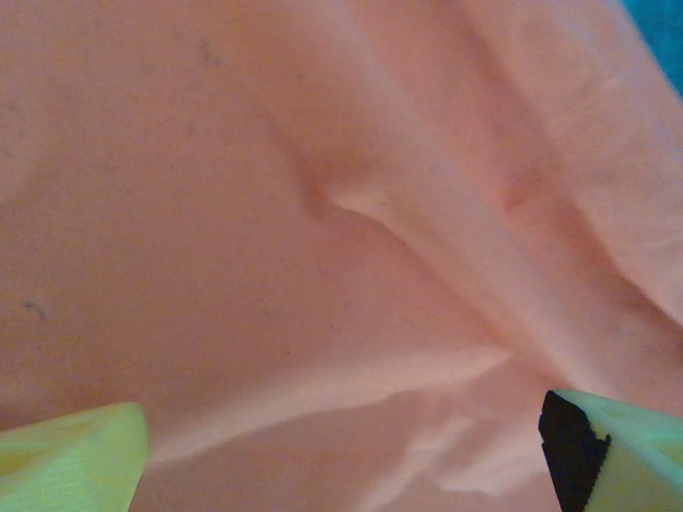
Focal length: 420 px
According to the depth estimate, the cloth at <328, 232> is sixteen centimetres from the camera.
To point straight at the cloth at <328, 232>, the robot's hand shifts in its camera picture up.
